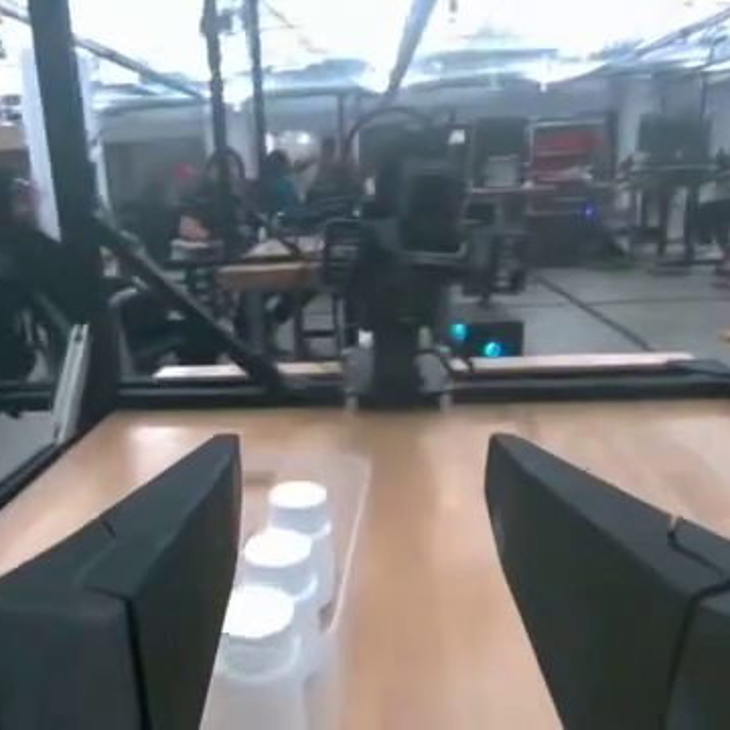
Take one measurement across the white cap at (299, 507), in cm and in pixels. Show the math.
Real span ~ 3.3 cm
Opposite edges: (270, 507), (327, 507)
Span in the image = 327 - 270 = 57 px
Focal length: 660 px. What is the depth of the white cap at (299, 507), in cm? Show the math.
Depth = focal length * real span / span in the image = 660 * 3.3 / 57 = 38.2 cm
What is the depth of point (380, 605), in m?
0.42
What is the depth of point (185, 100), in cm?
420.3
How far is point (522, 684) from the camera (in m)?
0.34
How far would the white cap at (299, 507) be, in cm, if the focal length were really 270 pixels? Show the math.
Depth = focal length * real span / span in the image = 270 * 3.3 / 57 = 15.6 cm
